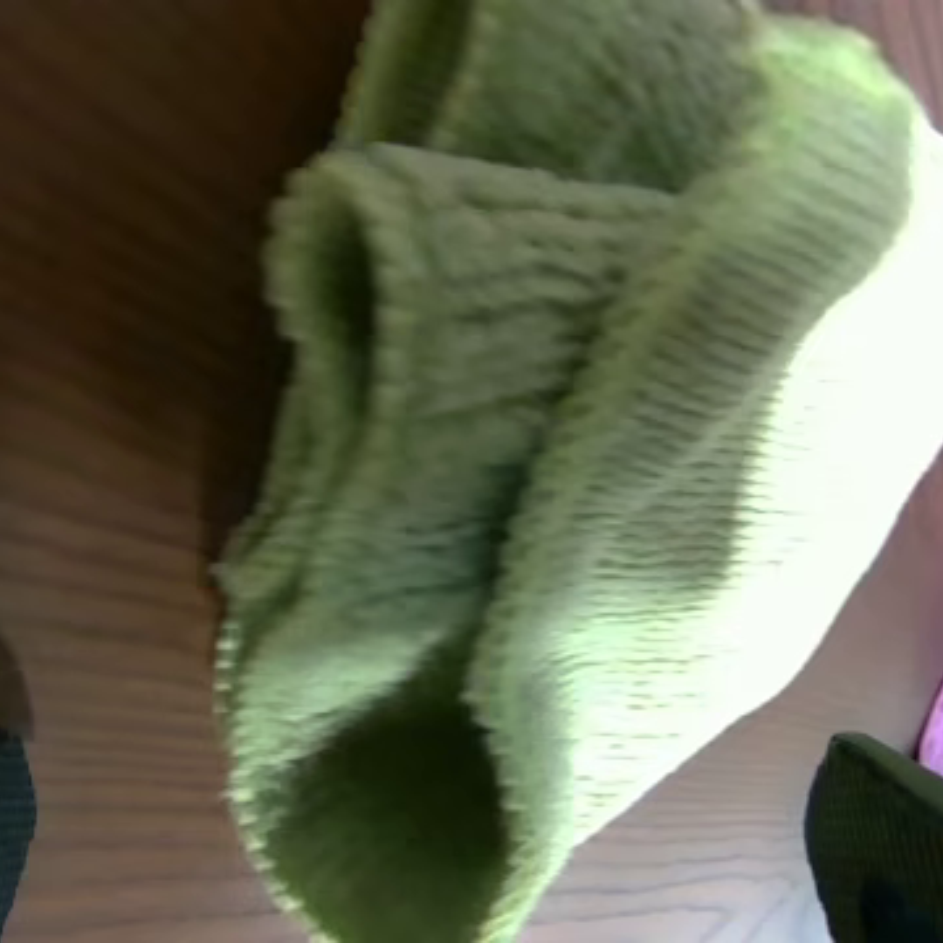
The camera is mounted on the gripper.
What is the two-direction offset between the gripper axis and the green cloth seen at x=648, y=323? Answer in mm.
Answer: Right: 21mm and up: 52mm.
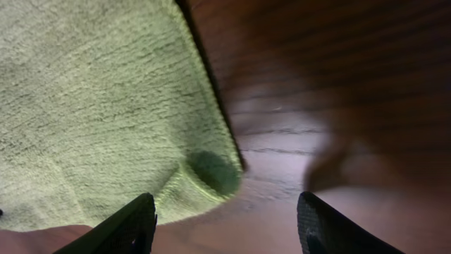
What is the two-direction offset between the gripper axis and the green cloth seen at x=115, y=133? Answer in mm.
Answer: Left: 63mm and up: 12mm.
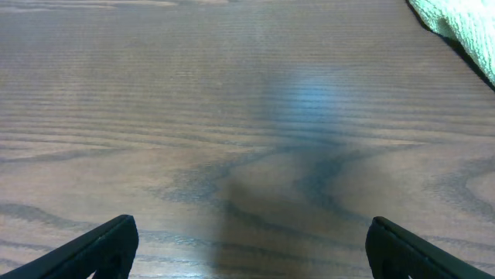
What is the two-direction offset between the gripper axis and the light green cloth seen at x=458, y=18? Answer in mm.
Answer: Right: 193mm and up: 71mm.
